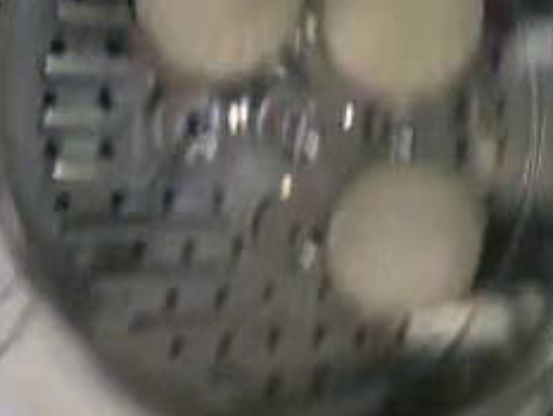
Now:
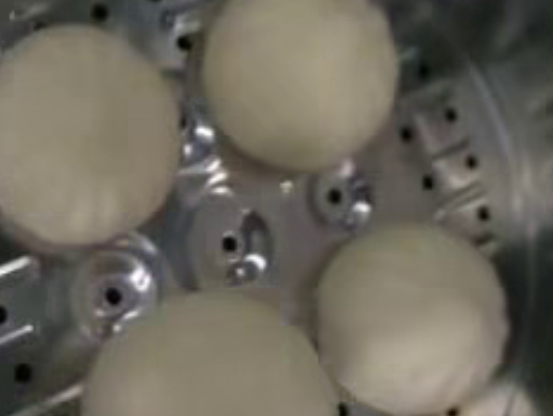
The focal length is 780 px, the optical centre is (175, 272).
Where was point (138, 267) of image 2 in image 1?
[219, 110]
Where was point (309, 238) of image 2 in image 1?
[355, 148]
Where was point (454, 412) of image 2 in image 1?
[402, 325]
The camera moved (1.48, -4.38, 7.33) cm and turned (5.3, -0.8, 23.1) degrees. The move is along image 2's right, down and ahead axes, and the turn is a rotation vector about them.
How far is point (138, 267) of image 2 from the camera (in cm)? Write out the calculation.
Same point in image 1: (219, 110)
Lens distortion: small
Without the rotation = (219, 110) rotated by (-5.3, 0.8, -23.1) degrees = (177, 176)
Parallax in y = 176 - 267 = -91 px
Pixels from centre = 176 - 272 = -96 px
Depth = (focal length * move down - pixels from centre * move ahead) / parallax = (780 * (-4.38) - (-96) * 7.33) / (-91) = (-3416.4 - (-703.68)) / (-91) = -2712.72 / (-91) = 29.8 cm
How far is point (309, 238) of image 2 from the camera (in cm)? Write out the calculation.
Same point in image 1: (355, 148)
Lens distortion: small
Without the rotation = (355, 148) rotated by (-5.3, 0.8, -23.1) degrees = (315, 157)
Parallax in y = 157 - 238 = -81 px
Pixels from centre = 157 - 272 = -115 px
Depth = (focal length * move down - pixels from centre * move ahead) / parallax = (780 * (-4.38) - (-115) * 7.33) / (-81) = (-3416.4 - (-842.95)) / (-81) = -2573.45 / (-81) = 31.8 cm
